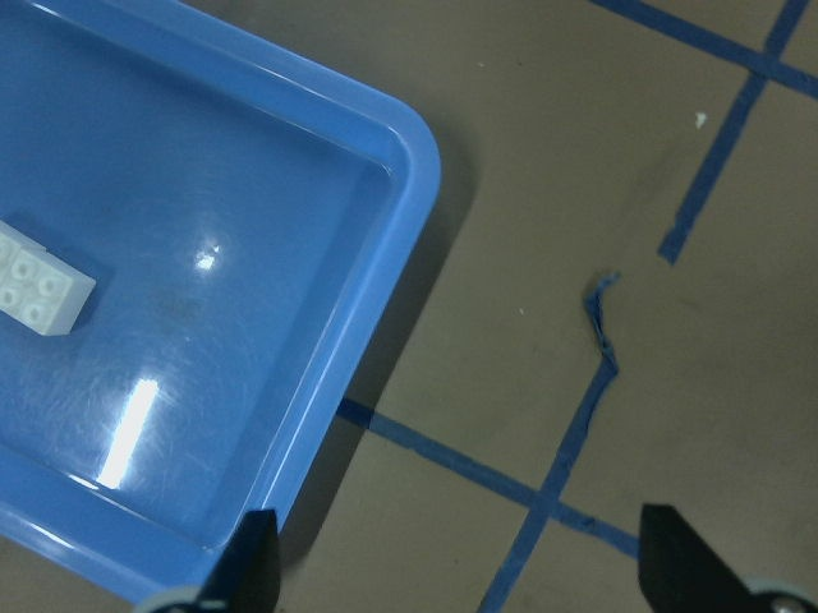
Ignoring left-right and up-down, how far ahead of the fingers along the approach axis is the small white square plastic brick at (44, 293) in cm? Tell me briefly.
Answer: That'd be 13.6 centimetres.
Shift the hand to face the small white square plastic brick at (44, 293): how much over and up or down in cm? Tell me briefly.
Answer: Shift 19.2 centimetres left and 5.0 centimetres up.
